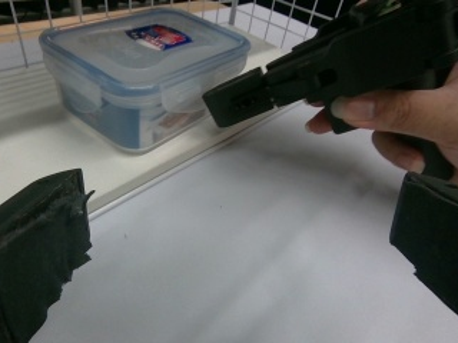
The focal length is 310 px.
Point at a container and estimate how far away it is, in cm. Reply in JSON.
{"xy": [135, 65], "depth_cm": 18.2}
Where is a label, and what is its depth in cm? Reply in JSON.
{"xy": [158, 37], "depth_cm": 21.2}
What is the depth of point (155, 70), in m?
0.18
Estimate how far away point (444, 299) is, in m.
0.07
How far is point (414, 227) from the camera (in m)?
0.08
